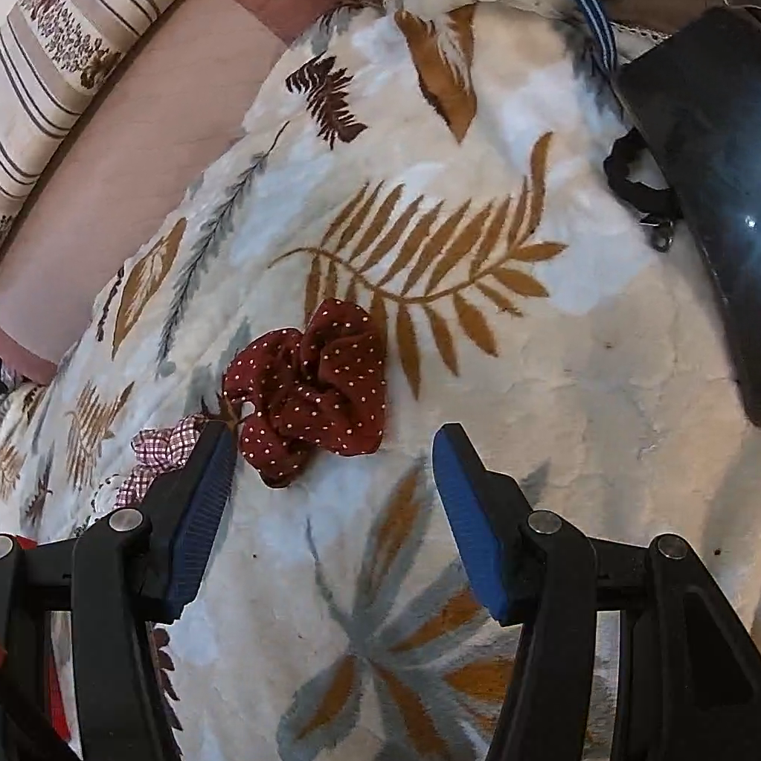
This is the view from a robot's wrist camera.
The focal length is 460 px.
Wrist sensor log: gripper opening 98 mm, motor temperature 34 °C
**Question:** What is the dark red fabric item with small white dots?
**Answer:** A hair scrunchie

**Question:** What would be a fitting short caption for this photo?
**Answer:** Gripper reaching over a leaf-patterned blanket

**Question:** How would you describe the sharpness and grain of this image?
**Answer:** The image is slightly soft and grainy, but the main objects are still clear.

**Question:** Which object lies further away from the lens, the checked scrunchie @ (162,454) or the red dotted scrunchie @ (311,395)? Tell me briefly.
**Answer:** Probably the checked scrunchie.

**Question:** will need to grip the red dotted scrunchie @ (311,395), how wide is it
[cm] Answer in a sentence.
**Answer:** That'd be about 6.3 centimeters.

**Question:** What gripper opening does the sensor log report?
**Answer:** 98 mm

